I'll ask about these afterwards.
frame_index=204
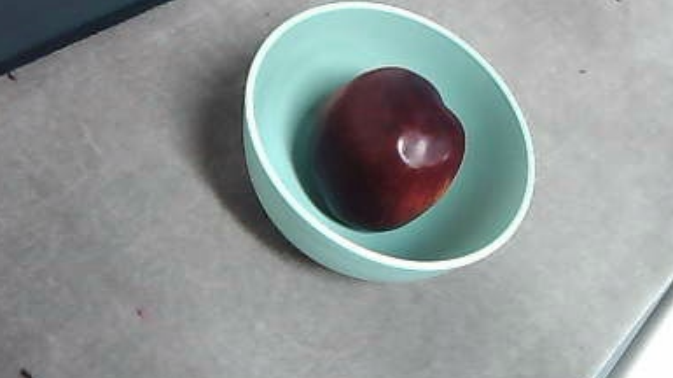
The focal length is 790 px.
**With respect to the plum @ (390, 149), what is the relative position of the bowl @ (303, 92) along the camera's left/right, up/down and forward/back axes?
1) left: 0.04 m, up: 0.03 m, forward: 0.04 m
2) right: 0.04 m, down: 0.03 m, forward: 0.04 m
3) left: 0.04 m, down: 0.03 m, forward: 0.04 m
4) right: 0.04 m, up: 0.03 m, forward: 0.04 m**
1)

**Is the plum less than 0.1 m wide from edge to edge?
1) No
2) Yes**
2)

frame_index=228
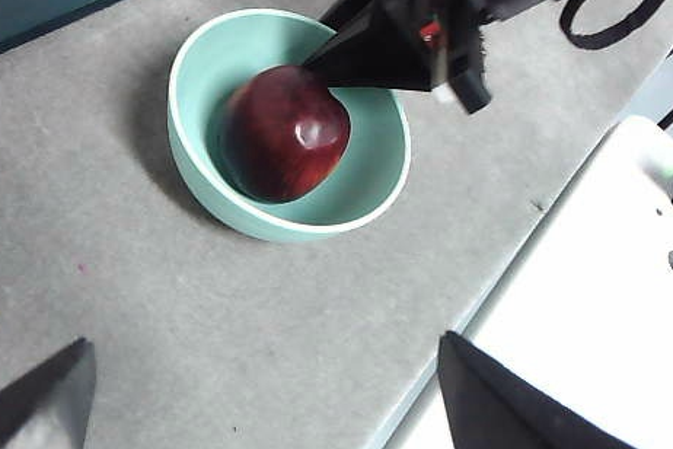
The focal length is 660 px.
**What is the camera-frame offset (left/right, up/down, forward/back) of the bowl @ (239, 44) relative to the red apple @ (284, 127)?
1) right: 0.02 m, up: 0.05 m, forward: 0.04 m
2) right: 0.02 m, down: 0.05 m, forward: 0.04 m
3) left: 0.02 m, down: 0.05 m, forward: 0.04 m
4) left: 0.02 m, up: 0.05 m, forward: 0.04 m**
4)

